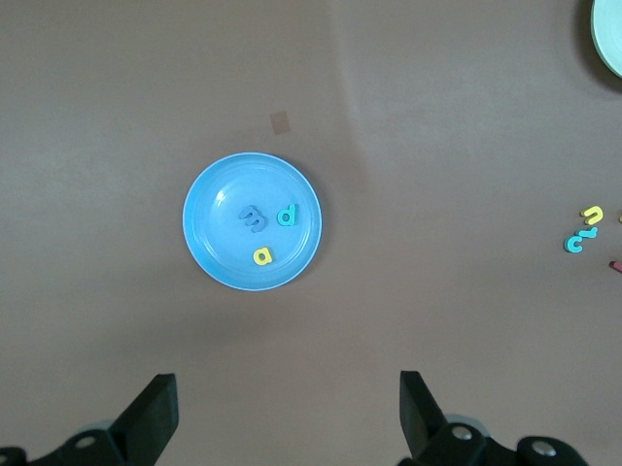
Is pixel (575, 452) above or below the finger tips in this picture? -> below
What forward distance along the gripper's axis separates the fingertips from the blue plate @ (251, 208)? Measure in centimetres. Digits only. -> 39.2
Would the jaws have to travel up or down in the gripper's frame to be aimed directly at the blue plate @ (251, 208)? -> up
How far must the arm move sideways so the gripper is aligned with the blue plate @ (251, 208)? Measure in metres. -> left 0.082
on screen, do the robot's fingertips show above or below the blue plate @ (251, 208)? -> below
